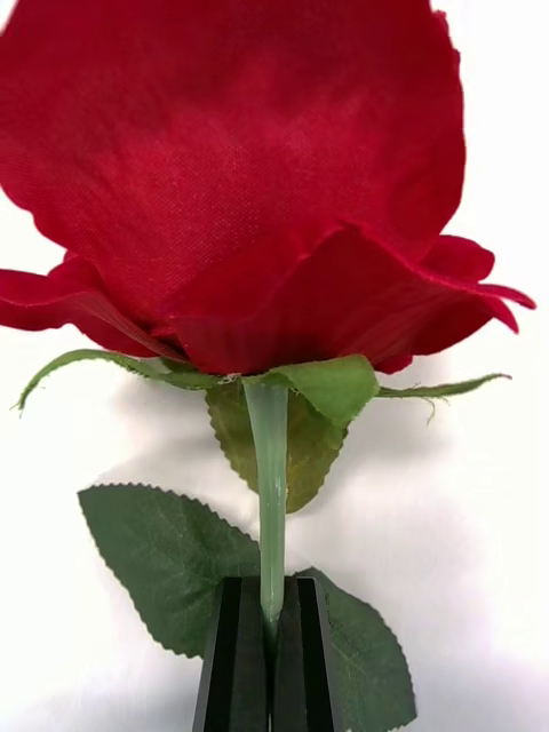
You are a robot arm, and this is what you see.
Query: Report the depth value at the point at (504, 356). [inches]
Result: 5.6in
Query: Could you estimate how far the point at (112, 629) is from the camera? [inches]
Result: 4.8in
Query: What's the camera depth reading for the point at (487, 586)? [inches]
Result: 5.4in
